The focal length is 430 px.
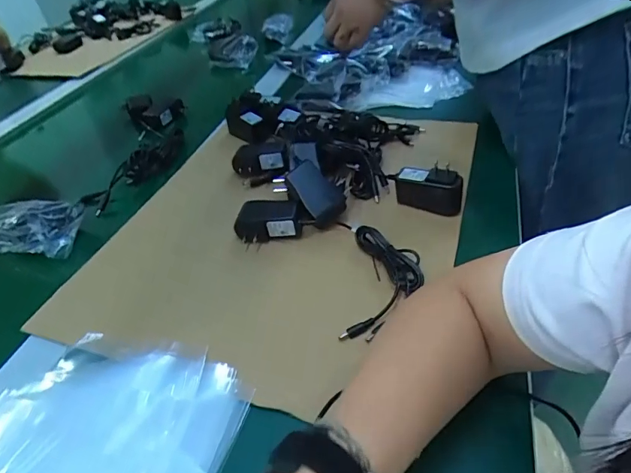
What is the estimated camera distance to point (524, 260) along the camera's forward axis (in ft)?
0.88

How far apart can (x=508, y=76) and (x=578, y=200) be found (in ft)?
0.60

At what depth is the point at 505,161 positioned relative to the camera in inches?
22.28

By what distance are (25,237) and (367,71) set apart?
0.58 meters

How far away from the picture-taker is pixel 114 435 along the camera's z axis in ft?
1.10

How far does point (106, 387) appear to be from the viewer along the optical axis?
368 millimetres

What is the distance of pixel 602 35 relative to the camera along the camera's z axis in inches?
16.95

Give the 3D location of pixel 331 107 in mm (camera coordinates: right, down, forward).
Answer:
(26, -206, 693)

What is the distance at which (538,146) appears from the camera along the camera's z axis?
525 mm

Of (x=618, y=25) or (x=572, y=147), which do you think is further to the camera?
(x=572, y=147)

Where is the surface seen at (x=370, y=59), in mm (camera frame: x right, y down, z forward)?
(99, -317, 776)

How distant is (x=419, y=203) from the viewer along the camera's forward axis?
1.620ft

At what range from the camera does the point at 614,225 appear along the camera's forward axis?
0.765ft

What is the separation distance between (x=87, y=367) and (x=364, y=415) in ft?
0.83

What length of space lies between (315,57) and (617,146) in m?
0.55

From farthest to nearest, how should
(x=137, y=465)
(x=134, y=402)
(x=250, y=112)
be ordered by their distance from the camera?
(x=250, y=112) > (x=134, y=402) > (x=137, y=465)

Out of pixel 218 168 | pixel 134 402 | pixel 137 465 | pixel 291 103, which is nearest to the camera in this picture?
pixel 137 465

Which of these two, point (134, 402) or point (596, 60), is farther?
point (596, 60)

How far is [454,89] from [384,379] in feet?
1.86

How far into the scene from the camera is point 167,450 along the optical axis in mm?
326

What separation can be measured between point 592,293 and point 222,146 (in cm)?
52.5

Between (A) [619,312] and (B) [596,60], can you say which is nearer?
(A) [619,312]

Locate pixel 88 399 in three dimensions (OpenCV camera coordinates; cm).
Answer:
(-18.9, 13.6, 36.0)
